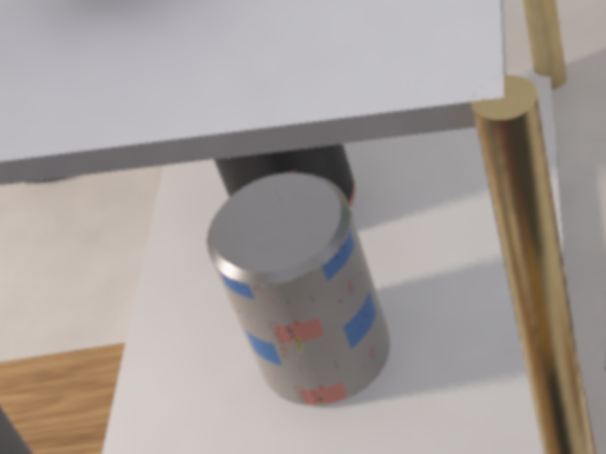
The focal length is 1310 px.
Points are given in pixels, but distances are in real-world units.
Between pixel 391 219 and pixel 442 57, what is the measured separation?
0.36m

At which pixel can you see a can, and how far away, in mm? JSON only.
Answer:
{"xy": [301, 287], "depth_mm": 633}

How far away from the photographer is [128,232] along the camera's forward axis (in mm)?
851

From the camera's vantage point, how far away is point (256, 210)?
0.66 meters

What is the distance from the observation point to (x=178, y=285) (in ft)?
2.59

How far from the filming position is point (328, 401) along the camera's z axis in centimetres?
69.8

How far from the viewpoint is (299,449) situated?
27.17 inches

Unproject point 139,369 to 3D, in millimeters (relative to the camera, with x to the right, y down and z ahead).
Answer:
(-94, 82, 753)

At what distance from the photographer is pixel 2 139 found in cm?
45.4

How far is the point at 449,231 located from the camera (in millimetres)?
768

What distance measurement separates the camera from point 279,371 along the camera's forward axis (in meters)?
0.69

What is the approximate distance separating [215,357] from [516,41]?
12.21 inches

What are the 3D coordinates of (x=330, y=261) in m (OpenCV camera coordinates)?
(0.013, 0.017, 0.633)
